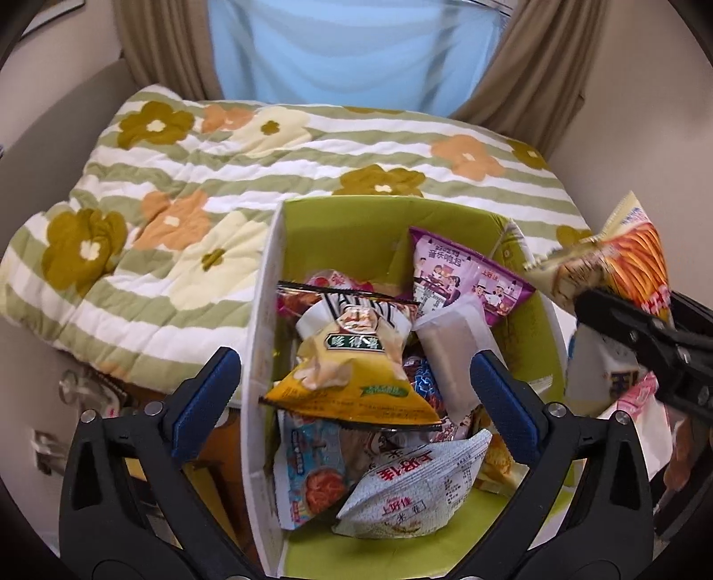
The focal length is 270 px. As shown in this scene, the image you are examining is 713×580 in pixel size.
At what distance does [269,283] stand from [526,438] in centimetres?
18.8

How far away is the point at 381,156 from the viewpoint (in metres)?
0.806

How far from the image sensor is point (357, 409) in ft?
0.519

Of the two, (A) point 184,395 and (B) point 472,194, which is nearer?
(A) point 184,395

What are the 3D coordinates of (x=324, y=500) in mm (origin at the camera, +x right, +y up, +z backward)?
(-22, -160, -144)

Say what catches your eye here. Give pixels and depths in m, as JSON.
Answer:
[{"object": "box", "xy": [263, 312], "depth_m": 0.186}, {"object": "white pack", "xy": [415, 491], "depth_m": 0.127}, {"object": "floral striped quilt", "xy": [178, 179], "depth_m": 0.652}, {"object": "yellow chip bag", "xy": [352, 384], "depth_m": 0.155}, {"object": "purple pack", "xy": [464, 277], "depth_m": 0.251}]

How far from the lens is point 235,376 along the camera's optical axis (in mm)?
103

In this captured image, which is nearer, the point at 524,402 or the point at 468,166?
the point at 524,402

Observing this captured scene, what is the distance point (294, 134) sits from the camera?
2.631ft

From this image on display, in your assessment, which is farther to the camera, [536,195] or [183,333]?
[536,195]

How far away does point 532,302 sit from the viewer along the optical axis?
231 millimetres

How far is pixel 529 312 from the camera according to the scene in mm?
233

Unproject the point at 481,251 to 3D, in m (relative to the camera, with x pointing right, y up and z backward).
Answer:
(0.145, 0.025, -0.295)

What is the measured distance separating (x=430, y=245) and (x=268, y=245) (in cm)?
15.6

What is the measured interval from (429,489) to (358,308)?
0.426ft

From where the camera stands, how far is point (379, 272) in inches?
12.43

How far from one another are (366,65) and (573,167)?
1.096 metres

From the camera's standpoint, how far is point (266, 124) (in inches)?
31.07
